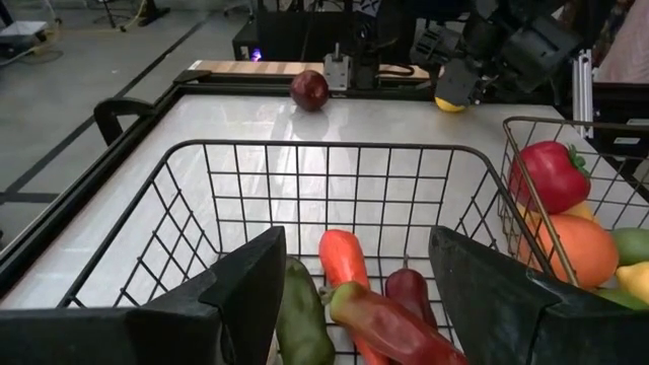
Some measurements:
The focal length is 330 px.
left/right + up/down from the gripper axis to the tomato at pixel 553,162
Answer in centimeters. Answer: 20.9 cm right, then 3.2 cm down
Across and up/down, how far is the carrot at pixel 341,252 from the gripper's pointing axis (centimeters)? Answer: 0.2 cm right, then 10.9 cm down
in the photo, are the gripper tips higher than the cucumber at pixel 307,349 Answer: Yes
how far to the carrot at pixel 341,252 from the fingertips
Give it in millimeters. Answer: 204 mm
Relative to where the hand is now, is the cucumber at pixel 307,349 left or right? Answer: Left
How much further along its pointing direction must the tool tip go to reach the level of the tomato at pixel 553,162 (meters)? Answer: 0.211 m
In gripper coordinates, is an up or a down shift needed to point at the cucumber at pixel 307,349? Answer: Down
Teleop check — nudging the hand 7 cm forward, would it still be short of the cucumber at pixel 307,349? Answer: Yes
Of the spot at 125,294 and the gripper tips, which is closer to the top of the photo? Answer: The gripper tips
